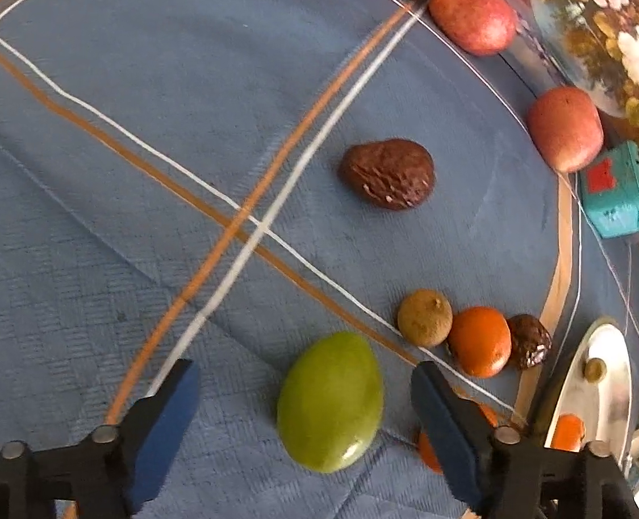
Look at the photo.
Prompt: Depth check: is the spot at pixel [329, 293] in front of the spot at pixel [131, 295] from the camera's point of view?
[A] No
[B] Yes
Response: A

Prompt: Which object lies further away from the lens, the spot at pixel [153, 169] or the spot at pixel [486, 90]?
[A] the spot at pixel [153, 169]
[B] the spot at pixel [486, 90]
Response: B

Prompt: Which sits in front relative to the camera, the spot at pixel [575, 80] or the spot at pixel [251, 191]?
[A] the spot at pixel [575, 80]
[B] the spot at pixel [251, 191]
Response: B

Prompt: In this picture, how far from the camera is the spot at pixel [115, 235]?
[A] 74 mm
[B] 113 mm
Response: B

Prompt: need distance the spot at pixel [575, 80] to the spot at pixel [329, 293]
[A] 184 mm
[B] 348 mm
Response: B

